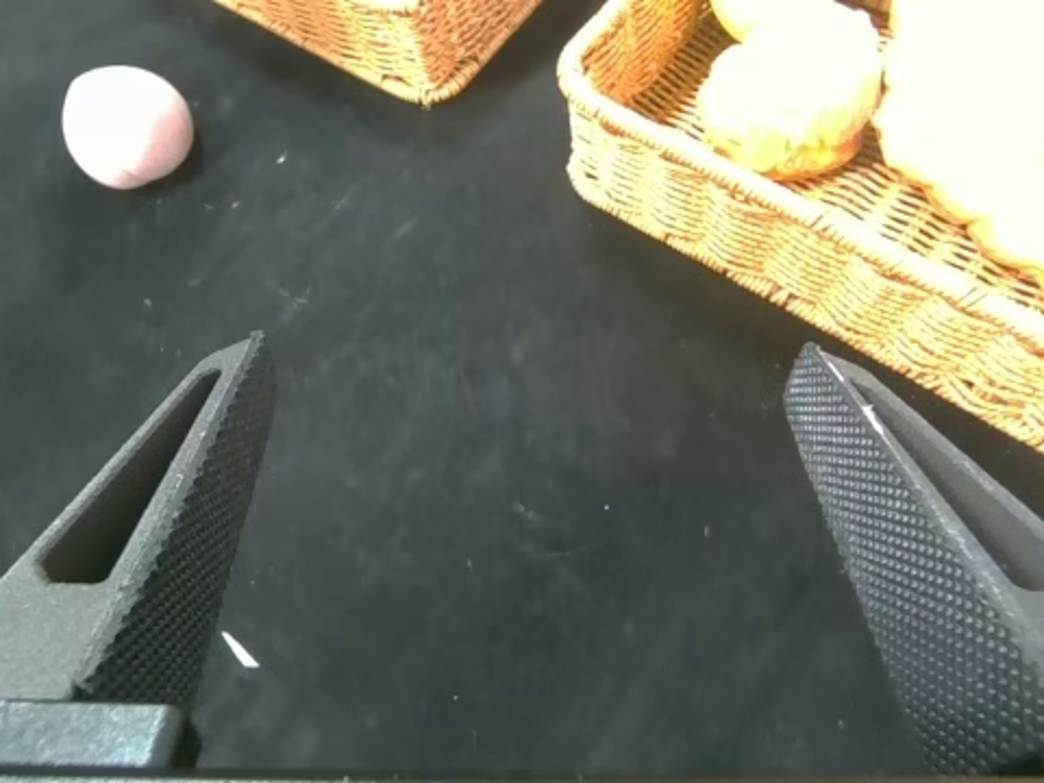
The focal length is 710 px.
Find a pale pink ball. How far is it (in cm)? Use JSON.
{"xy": [127, 118], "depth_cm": 38.0}
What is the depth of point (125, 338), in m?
0.375
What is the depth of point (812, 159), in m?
0.311
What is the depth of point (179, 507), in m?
0.092
